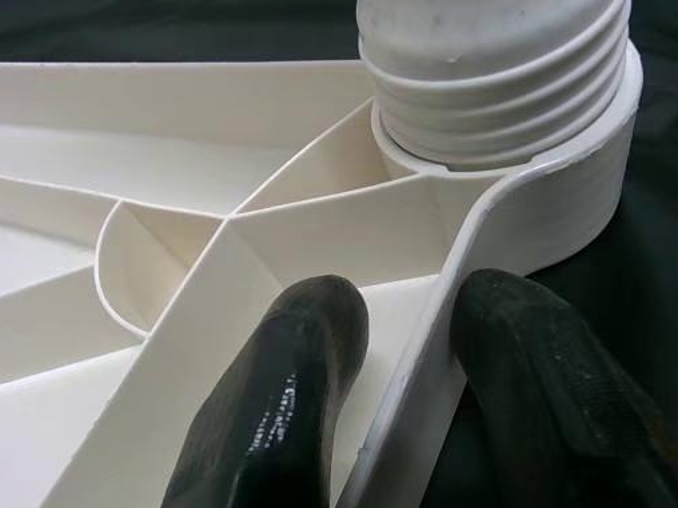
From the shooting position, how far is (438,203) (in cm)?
11.0

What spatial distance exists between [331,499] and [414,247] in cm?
5.6

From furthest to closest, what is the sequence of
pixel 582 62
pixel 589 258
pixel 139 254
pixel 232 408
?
pixel 139 254
pixel 589 258
pixel 582 62
pixel 232 408

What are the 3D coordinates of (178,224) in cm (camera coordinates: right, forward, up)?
(-4.7, 16.0, 0.9)

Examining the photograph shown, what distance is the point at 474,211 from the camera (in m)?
0.100

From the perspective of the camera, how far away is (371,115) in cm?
13.0

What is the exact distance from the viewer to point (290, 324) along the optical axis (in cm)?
7.3

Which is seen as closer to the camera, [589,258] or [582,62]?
[582,62]

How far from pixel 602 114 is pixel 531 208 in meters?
0.021

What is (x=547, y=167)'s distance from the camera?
9.5 cm

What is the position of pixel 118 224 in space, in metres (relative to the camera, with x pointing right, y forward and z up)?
(-0.062, 0.155, 0.008)

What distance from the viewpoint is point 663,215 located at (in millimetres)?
121

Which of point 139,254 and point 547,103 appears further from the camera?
point 139,254

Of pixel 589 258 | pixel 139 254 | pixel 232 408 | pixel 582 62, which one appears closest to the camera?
pixel 232 408

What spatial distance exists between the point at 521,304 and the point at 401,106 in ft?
0.150

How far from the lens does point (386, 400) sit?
0.283 feet

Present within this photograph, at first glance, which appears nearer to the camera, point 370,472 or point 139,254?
point 370,472

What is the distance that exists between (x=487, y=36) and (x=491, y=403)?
0.056m

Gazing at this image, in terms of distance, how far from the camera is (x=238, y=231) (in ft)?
0.440

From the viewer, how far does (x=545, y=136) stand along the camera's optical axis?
9.4 centimetres

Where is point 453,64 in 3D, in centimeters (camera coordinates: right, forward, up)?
(1.9, 8.9, 3.1)

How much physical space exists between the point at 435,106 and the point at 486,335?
0.138 ft
